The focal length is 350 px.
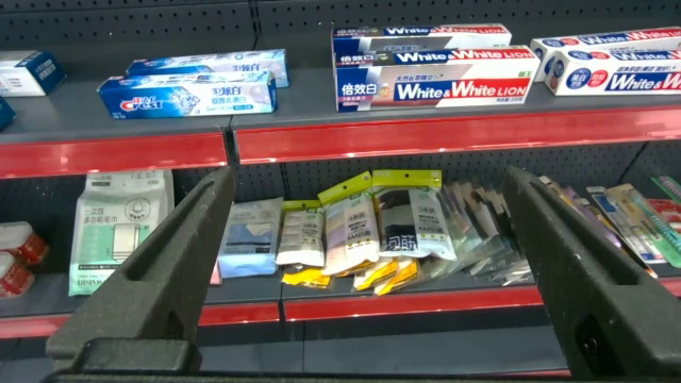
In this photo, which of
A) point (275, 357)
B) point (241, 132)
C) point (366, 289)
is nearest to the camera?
point (241, 132)

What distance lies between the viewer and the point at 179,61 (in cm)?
45.1

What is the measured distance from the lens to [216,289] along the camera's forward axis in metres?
0.717

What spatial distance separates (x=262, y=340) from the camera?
1027 millimetres

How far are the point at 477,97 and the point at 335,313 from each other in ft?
1.625

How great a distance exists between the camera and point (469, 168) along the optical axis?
2.850 ft

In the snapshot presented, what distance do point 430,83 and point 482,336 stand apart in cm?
91.7

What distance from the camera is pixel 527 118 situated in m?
0.410

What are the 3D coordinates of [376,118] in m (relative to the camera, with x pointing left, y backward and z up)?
(-0.041, -0.402, 0.081)

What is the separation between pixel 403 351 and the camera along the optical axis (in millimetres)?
1016

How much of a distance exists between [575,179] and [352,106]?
80.1 centimetres

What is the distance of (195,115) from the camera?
42.5cm

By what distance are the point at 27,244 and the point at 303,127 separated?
2.426 ft

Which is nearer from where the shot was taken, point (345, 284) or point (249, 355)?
point (345, 284)

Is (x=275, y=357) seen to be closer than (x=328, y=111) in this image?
No

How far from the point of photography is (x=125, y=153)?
40.9cm

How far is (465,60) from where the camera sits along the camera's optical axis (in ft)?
1.255

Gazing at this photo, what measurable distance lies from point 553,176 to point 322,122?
0.774 m

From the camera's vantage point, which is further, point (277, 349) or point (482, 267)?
point (277, 349)

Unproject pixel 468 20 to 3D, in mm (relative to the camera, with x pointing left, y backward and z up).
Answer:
(-230, -629, 303)

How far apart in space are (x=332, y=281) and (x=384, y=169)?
283 millimetres

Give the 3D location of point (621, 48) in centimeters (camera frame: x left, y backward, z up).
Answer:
(-34.6, -43.2, 17.4)

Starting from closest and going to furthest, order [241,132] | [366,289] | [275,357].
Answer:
1. [241,132]
2. [366,289]
3. [275,357]
